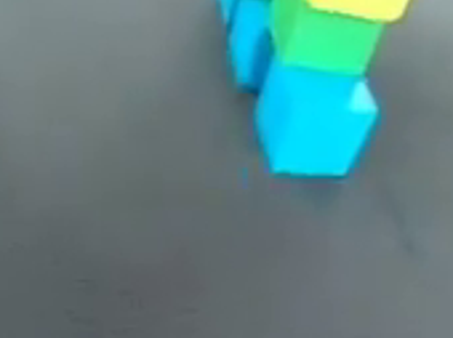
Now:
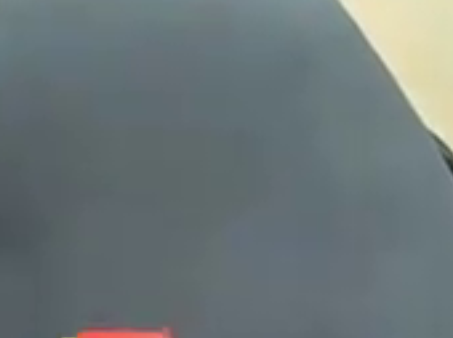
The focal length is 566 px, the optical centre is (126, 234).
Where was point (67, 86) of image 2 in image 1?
out of view
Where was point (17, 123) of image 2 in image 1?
out of view
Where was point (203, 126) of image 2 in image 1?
out of view
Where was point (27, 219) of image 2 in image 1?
out of view
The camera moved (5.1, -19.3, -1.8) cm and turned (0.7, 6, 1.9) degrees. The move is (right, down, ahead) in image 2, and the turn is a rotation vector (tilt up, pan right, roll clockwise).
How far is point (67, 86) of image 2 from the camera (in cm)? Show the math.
Match in image 1: out of view, so can't triangulate
Depth: about 42.1 cm
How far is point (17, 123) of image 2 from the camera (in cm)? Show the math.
Match in image 1: out of view, so can't triangulate
Depth: about 39.0 cm
